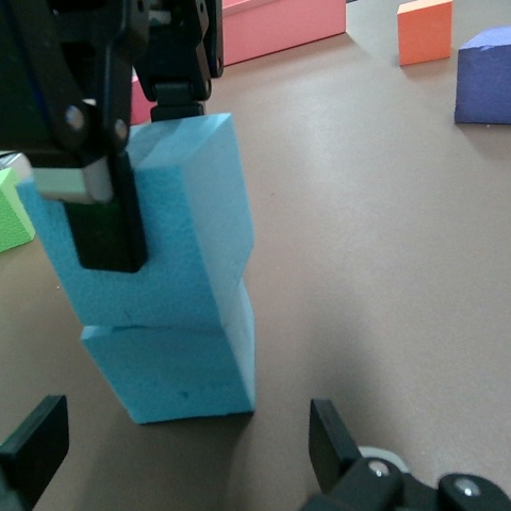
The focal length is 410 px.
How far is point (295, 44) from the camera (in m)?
0.810
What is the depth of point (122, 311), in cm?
15.3
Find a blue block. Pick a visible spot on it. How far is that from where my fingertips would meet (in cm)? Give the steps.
Where the fingertips would meet: pixel (192, 407), depth ≈ 16.4 cm
Blue block: pixel (507, 85), depth ≈ 31.8 cm
Ahead = object depth - fingertip depth = 31.8 - 16.4 = 15.4 cm
Right of the fingertips ≈ 23.5 cm
Down from the fingertips ≈ -19.3 cm
Straight-line distance = √(ahead² + right² + down²) = √(15.4² + 23.5² + (-19.3)²) = 34.1 cm
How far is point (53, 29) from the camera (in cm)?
9.3
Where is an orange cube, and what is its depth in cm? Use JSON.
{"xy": [424, 20], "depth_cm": 49.7}
